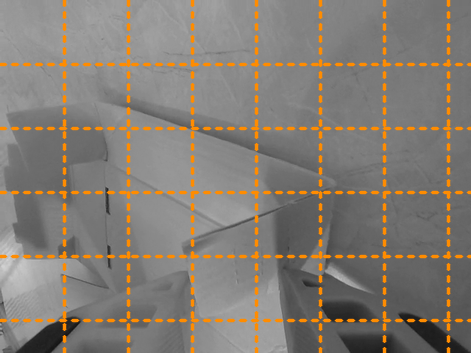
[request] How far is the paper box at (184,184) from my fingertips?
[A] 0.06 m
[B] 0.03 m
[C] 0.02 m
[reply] [A] 0.06 m
